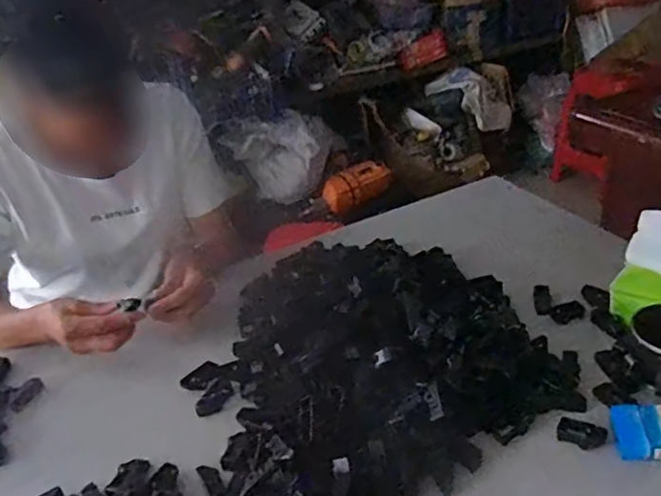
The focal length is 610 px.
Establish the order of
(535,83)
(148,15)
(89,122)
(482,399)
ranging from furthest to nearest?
(535,83) → (148,15) → (89,122) → (482,399)

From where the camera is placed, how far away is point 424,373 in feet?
2.15

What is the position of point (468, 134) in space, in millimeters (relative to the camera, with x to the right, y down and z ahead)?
(507, -414, 2165)

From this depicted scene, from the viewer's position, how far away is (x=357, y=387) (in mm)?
656

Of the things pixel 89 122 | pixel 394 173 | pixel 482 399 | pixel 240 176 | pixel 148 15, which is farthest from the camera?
pixel 394 173

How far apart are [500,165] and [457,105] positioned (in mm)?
274

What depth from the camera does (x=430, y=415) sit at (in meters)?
0.62

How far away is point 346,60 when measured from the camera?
6.717 ft

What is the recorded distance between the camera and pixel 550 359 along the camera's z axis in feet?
2.25

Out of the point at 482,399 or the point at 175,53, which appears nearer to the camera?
the point at 482,399

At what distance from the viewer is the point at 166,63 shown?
1.74 meters

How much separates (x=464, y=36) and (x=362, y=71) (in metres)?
0.41

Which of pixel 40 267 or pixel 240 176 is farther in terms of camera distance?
pixel 240 176

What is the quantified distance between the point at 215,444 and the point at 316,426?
127 millimetres

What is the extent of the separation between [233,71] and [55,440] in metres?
1.28

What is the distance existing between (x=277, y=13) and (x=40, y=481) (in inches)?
62.68

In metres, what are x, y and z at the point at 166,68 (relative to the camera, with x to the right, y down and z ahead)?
(-0.444, -0.495, 1.744)

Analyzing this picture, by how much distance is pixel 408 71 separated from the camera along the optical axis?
2.11 metres

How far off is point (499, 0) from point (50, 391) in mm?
2010

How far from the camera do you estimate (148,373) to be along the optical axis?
2.697 feet

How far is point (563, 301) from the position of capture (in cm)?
79.2

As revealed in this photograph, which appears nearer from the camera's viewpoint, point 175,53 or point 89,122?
point 89,122

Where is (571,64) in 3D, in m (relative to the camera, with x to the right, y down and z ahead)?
(1.005, -0.766, 2.424)
